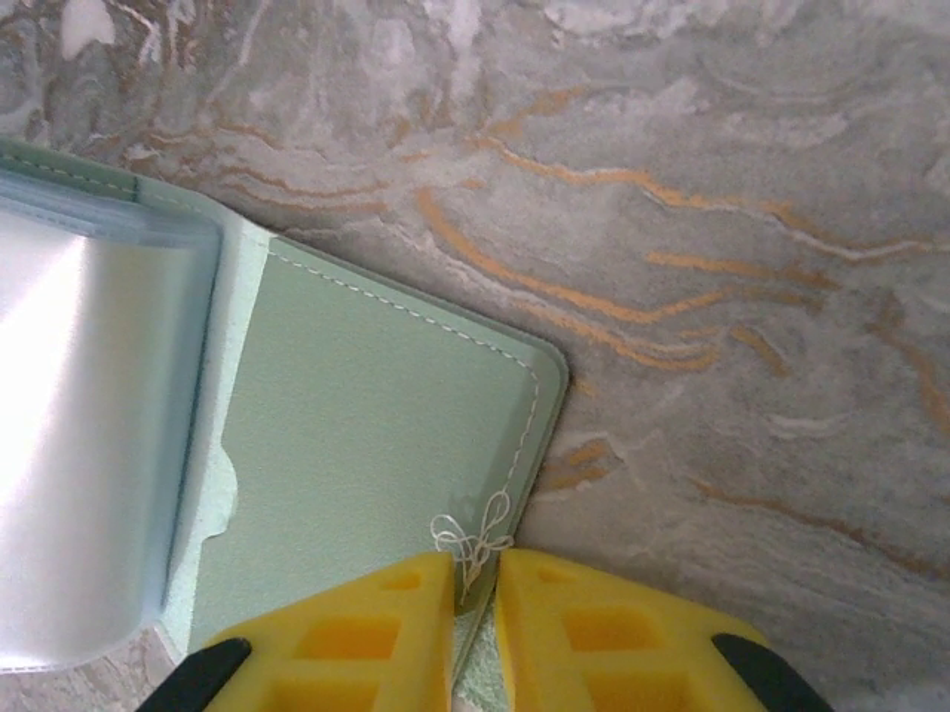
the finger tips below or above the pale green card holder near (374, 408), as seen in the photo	below
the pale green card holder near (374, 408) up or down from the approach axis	up
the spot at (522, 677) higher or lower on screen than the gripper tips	lower
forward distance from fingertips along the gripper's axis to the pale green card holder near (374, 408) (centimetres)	1.8
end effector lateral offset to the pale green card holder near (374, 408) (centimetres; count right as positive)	-1.9
